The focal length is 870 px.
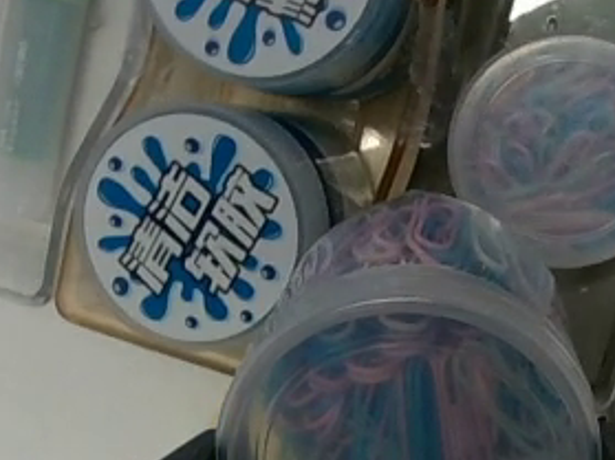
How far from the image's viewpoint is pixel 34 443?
1.087 feet

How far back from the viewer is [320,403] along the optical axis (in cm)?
13.4

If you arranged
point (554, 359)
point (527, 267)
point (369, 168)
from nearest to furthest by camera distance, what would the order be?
point (554, 359) < point (527, 267) < point (369, 168)

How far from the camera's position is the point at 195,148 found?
0.226 metres

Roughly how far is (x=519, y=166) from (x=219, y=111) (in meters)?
0.076

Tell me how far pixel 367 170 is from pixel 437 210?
82 mm

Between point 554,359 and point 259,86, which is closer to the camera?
point 554,359

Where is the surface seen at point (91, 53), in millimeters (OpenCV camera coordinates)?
(-70, -57, 311)

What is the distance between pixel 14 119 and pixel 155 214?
0.111 m

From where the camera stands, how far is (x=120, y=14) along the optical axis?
0.307 m

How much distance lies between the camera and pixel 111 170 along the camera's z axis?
0.232m

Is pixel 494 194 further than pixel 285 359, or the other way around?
pixel 494 194

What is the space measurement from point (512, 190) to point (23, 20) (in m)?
0.176

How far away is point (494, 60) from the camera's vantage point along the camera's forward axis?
223 mm

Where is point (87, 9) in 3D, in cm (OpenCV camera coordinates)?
(-7.0, -7.1, 30.7)

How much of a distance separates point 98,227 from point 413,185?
3.29 inches

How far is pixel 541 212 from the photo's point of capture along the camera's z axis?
219 millimetres

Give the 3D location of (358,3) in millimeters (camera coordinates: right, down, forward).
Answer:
(12, -53, 212)

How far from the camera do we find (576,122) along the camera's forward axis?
218mm

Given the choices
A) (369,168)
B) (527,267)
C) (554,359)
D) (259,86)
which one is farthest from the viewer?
(369,168)

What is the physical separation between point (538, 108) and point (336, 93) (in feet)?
0.173

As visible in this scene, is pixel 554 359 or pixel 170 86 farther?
pixel 170 86

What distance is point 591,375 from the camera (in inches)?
10.76
